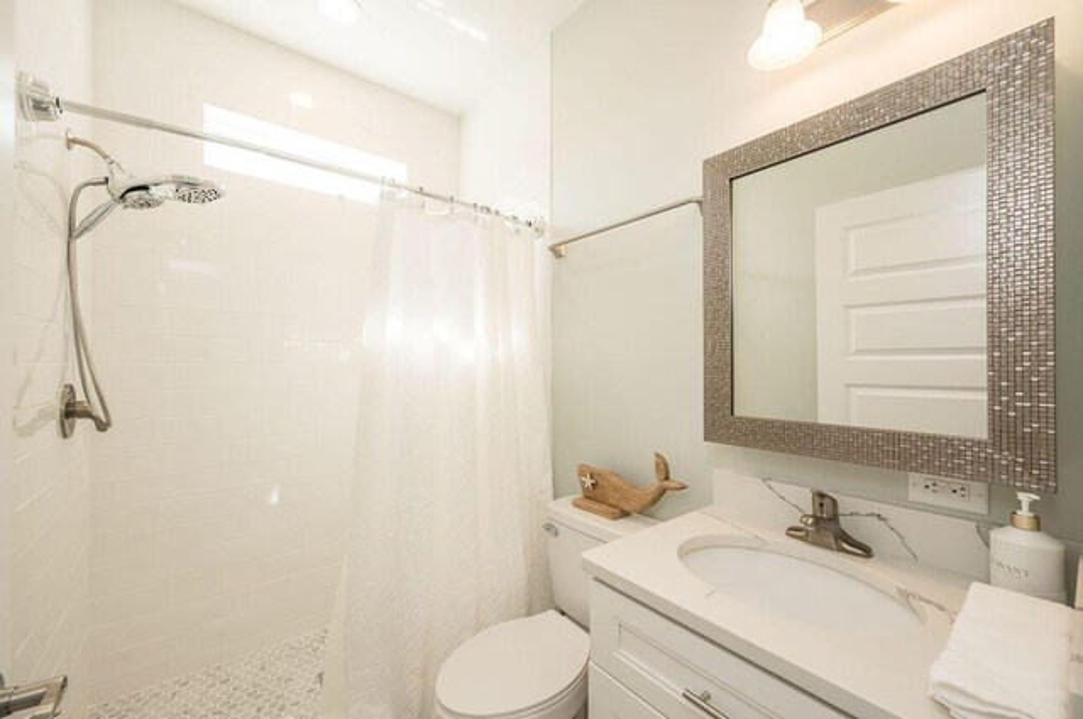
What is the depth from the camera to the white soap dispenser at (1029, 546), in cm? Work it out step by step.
Edges: (1027, 492), (1028, 595)
Physical size parallel to the image plane ≈ 17.9 cm
Size in pixels = √((1028 - 1027)² + (595 - 492)²) = 103 px
Focal length ≈ 430 px
Distance = focal length × physical size / size in pixels = 430 × 17.9 / 103 = 74.7 cm
